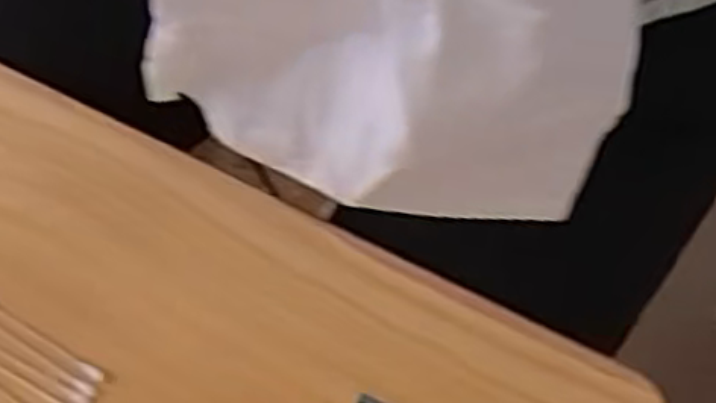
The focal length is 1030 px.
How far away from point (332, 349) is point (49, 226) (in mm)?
141

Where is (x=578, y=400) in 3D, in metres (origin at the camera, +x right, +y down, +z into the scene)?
(0.090, 0.081, 0.417)

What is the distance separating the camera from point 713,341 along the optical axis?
3.112 ft

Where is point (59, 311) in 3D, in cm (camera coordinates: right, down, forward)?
(-13.0, 4.8, 45.1)

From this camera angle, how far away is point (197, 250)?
18.01 inches

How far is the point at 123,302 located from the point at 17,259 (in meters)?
0.057

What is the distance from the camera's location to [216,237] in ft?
1.508

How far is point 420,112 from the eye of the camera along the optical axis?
0.273m

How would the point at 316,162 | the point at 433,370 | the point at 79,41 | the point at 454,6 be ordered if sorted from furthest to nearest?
the point at 79,41, the point at 433,370, the point at 316,162, the point at 454,6

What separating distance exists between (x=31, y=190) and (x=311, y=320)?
145 millimetres

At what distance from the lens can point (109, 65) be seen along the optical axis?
0.537m

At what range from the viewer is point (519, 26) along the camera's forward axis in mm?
238

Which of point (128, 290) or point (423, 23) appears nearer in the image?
point (423, 23)

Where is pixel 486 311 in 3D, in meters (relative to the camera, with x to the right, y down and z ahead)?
(0.055, 0.048, 0.444)

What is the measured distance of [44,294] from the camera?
45.5 cm

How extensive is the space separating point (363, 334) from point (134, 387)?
0.330 ft

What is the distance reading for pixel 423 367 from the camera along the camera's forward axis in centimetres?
44.4

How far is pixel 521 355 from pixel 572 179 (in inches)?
4.38

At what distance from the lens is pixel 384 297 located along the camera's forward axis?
17.88 inches

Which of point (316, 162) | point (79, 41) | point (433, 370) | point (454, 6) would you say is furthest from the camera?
point (79, 41)

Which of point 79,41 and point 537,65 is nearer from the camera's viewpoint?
point 537,65

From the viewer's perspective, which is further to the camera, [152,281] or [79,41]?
[79,41]

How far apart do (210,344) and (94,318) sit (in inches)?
2.00
